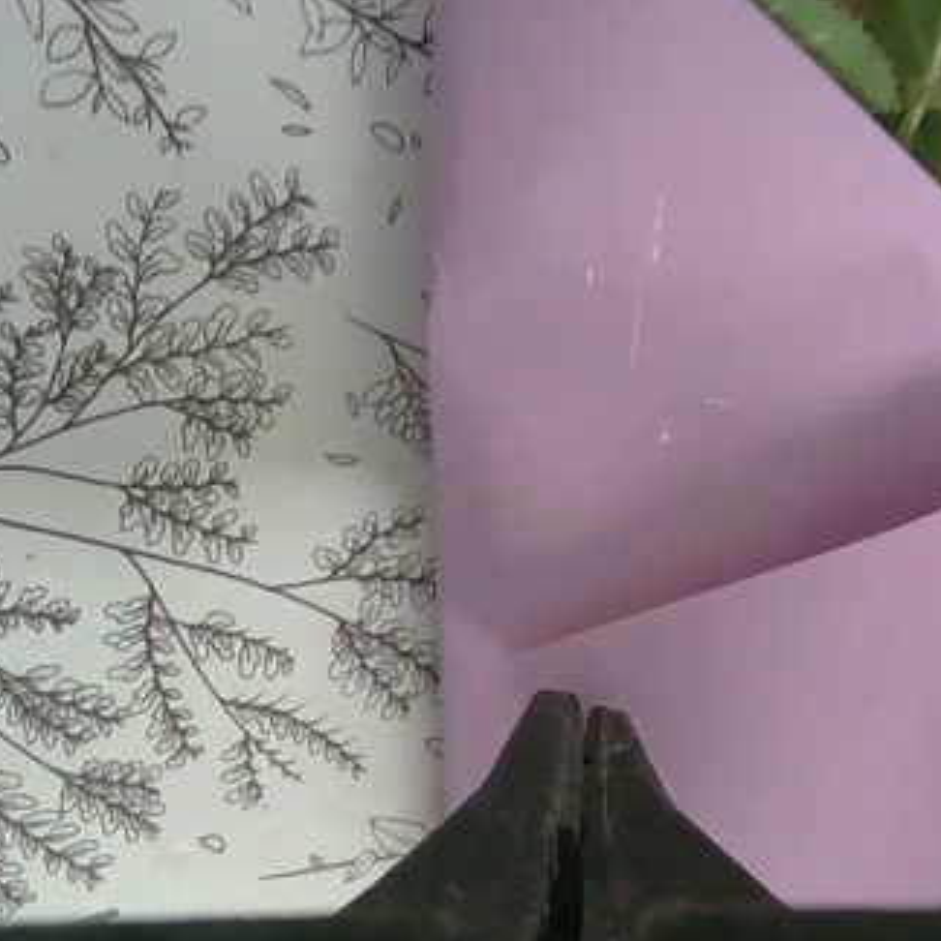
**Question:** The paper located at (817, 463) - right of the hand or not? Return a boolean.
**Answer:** true

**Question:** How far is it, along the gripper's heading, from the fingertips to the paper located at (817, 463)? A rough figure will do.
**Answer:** 8 cm

